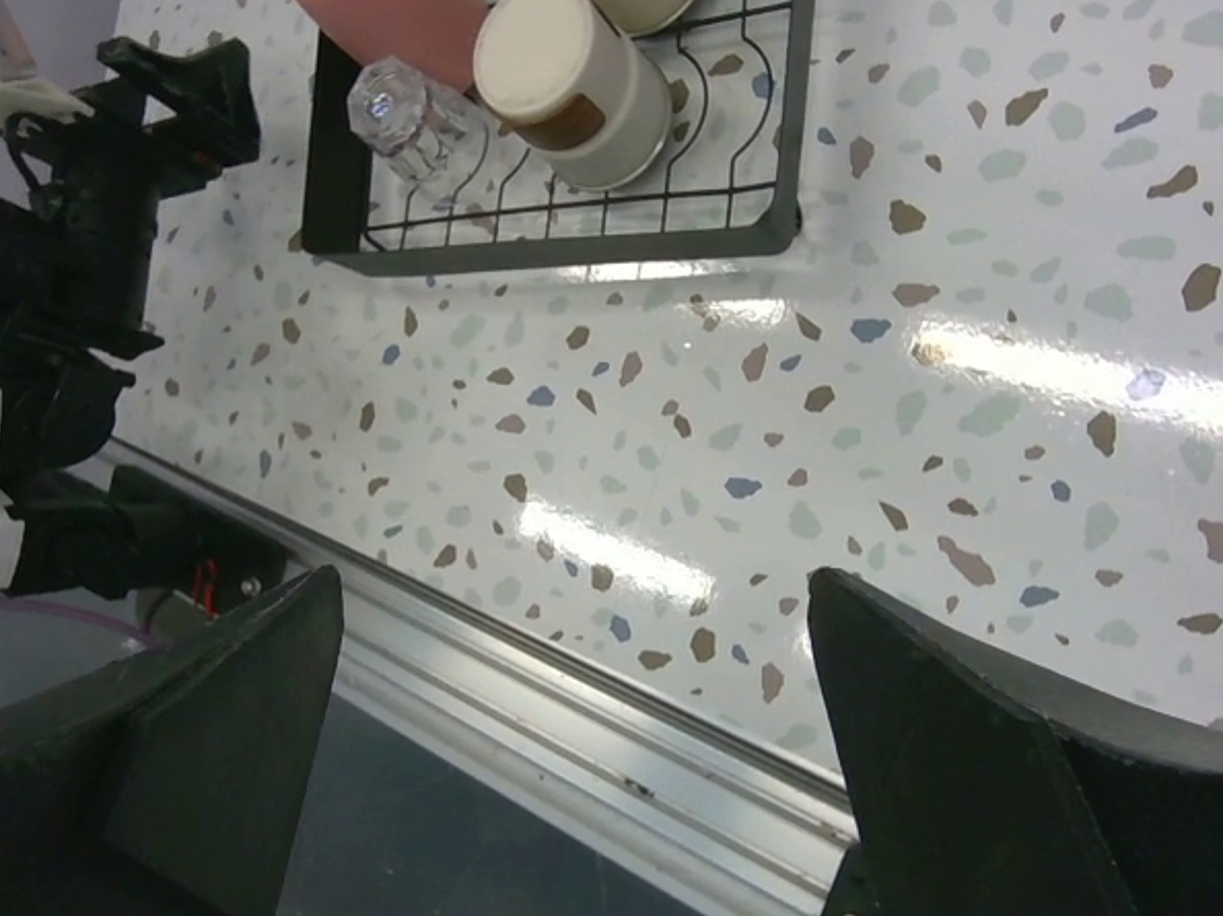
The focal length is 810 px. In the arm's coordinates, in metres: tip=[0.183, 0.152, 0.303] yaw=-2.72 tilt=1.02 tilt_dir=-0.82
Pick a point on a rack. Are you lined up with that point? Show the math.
Rack: pixel (717, 198)
Going straight down, the gripper lands at: (846, 556)
Gap right in the image: about -0.063 m
Gap up in the image: about 0.194 m
Image right, in the arm's axes = (cos(yaw), sin(yaw)) = (cos(-2.72), sin(-2.72)) = (-0.912, -0.409)
Image up, in the arm's axes = (-sin(yaw), cos(yaw)) = (0.409, -0.912)
Move = gap right * image right + gap up * image up = -0.063 * (-0.912, -0.409) + 0.194 * (0.409, -0.912) = (0.137, -0.151) m
New position = tip + move = (0.183, 0.152) + (0.137, -0.151) = (0.320, 0.001) m
Length of the move = sqrt(0.137^2 + (-0.151)^2) = 0.204 m
Lined up (within 0.02 m)? 0.204 >= 0.02, so no
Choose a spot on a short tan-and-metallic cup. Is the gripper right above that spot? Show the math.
Short tan-and-metallic cup: pixel (556, 71)
Going straight down, the gripper lands at: (846, 556)
Gap right in the image: about -0.101 m
Gap up in the image: about 0.217 m
Image right, in the arm's axes = (cos(yaw), sin(yaw)) = (cos(-2.72), sin(-2.72)) = (-0.912, -0.409)
Image up, in the arm's axes = (-sin(yaw), cos(yaw)) = (0.409, -0.912)
Move = gap right * image right + gap up * image up = -0.101 * (-0.912, -0.409) + 0.217 * (0.409, -0.912) = (0.181, -0.157) m
New position = tip + move = (0.183, 0.152) + (0.181, -0.157) = (0.364, -0.005) m
Length of the move = sqrt(0.181^2 + (-0.157)^2) = 0.240 m
Lined up (within 0.02 m)? 0.240 >= 0.02, so no
